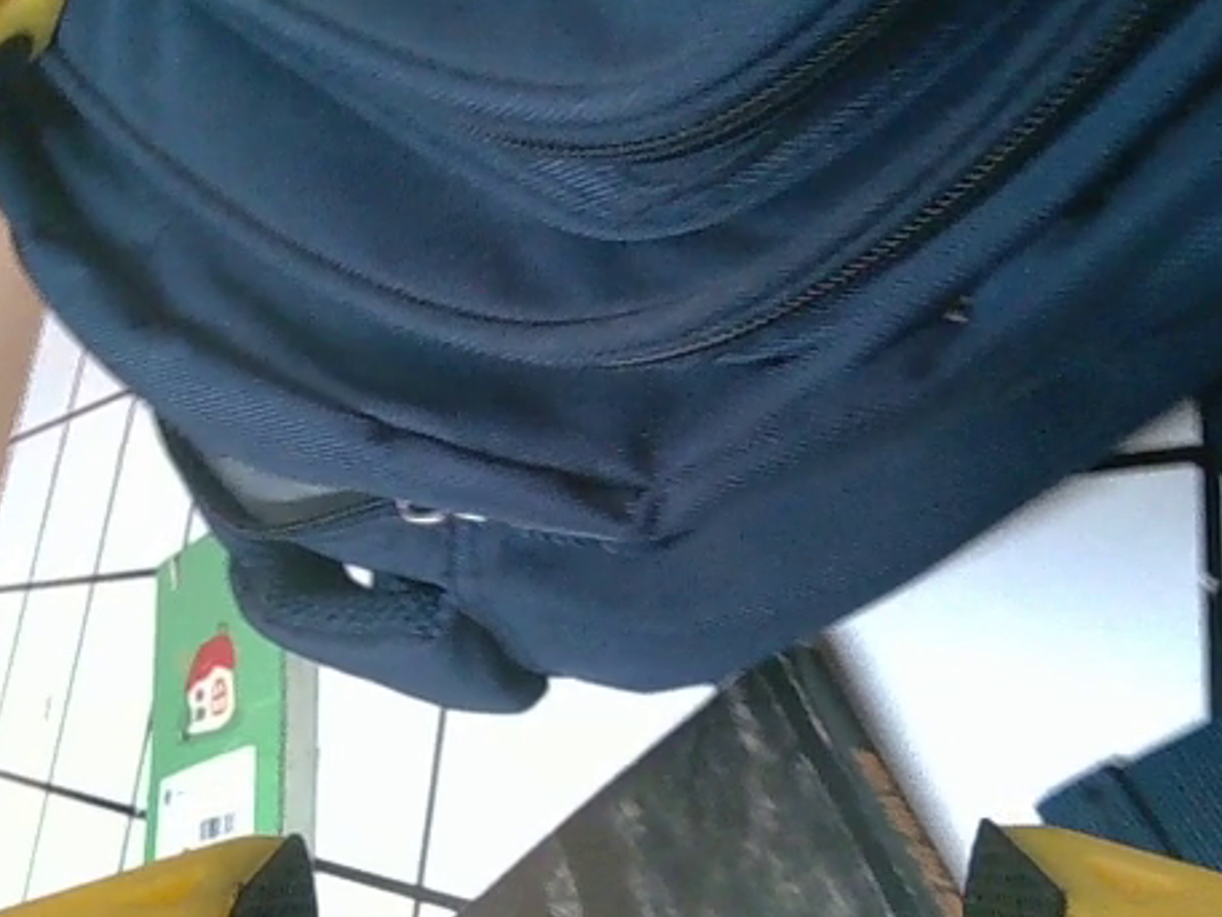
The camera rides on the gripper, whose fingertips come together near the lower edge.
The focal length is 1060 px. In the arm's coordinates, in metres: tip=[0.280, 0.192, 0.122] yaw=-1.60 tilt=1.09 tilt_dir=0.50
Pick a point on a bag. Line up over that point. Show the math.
Bag: at (720, 247)
Where the gripper would land: (1125, 907)
Offset right in the picture ≈ -0.006 m
Offset up in the picture ≈ 0.085 m
Picture right, in the arm's axes = (cos(yaw), sin(yaw)) = (cos(-1.60), sin(-1.60)) = (-0.029, -1.000)
Picture up, in the arm's axes = (-sin(yaw), cos(yaw)) = (1.000, -0.029)
Move = offset right * picture right + offset up * picture up = -0.006 * (-0.029, -1.000) + 0.085 * (1.000, -0.029) = (0.085, 0.004) m
New position = tip + move = (0.280, 0.192) + (0.085, 0.004) = (0.365, 0.196) m
Length of the move = sqrt(0.085^2 + 0.004^2) = 0.085 m
Lined up to begin with (within 0.02 m)? 0.085 >= 0.02, so no
